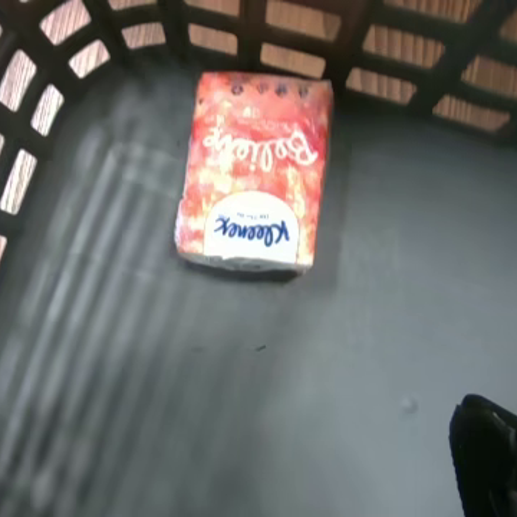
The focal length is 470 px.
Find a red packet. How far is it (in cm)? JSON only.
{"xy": [247, 220], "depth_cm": 17.7}
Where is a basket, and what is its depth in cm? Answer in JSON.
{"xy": [180, 389], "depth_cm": 19.4}
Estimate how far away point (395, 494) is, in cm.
18.3
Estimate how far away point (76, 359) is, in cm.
19.8
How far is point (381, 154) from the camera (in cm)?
19.9
